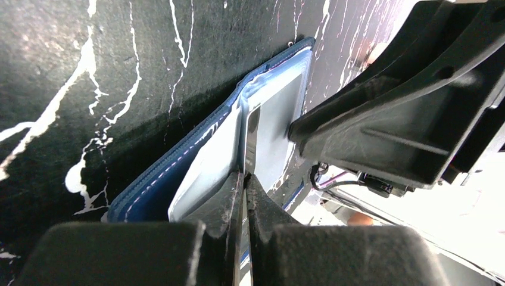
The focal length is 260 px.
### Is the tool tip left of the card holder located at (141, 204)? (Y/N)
N.

